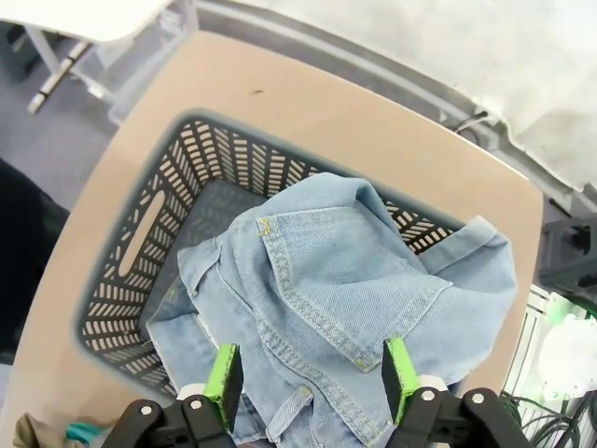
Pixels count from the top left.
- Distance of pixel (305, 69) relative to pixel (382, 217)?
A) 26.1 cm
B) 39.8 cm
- A
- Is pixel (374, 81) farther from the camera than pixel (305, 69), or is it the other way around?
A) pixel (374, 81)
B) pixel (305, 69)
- A
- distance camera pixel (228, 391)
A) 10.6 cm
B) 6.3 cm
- A
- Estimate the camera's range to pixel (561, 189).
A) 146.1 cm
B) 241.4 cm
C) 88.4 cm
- A
